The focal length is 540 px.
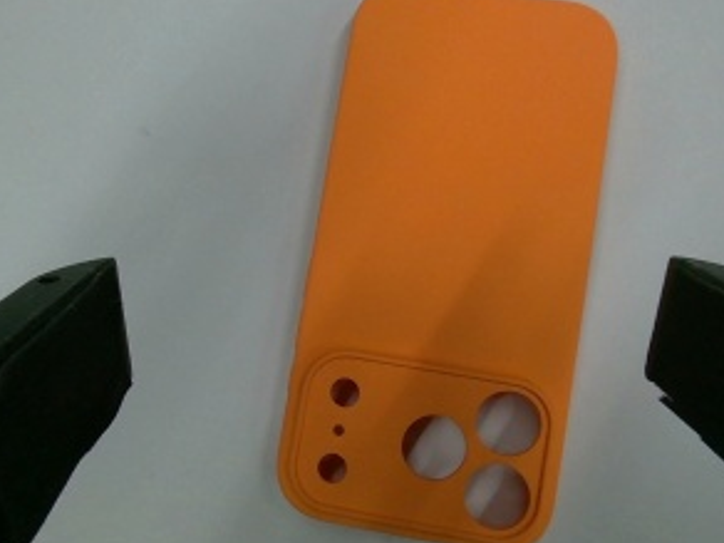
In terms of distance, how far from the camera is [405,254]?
15.1cm

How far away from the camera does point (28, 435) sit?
62mm

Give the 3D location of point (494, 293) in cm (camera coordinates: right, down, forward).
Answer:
(3.7, 0.6, 14.9)

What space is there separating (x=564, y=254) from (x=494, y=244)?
0.063 feet

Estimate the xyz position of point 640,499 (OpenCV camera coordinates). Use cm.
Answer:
(8.0, 6.6, 15.4)

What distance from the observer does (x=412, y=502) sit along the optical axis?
5.68 inches

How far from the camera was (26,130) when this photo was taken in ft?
0.561

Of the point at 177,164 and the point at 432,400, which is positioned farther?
the point at 177,164

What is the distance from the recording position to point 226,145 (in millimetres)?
168

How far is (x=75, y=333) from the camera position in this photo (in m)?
0.070

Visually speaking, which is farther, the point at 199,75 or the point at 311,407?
the point at 199,75

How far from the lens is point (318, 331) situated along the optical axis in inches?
5.91

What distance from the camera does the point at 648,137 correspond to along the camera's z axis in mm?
162

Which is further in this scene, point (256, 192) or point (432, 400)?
point (256, 192)

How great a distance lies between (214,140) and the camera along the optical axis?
0.168 meters

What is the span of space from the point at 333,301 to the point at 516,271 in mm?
51

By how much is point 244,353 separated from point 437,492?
6.8 cm

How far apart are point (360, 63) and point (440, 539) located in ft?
0.442

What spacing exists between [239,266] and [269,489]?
0.221 feet

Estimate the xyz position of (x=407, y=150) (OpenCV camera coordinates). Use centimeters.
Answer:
(1.3, -3.4, 15.3)
